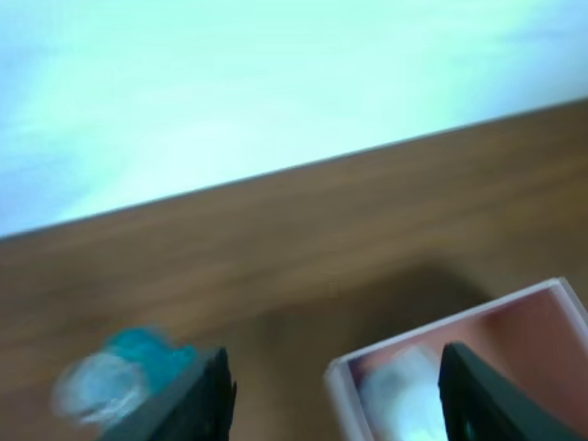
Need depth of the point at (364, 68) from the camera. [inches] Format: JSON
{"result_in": 14.5}
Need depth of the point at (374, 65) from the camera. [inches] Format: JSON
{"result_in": 14.5}
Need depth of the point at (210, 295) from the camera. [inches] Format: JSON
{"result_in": 16.4}
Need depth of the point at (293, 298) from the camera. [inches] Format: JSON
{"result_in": 16.2}
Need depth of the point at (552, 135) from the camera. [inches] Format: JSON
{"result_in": 19.3}
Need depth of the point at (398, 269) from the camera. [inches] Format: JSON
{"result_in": 16.6}
